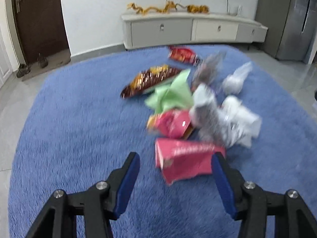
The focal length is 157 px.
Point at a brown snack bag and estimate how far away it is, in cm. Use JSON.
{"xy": [150, 80], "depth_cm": 24.0}
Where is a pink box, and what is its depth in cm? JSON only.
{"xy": [185, 159], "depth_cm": 14.7}
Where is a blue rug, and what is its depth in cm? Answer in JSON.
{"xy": [81, 136], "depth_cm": 19.2}
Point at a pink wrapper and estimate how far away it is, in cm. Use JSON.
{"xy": [171, 122], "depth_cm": 18.2}
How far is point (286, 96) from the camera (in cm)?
28.3
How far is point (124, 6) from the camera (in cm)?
117.0
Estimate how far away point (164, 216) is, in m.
0.131
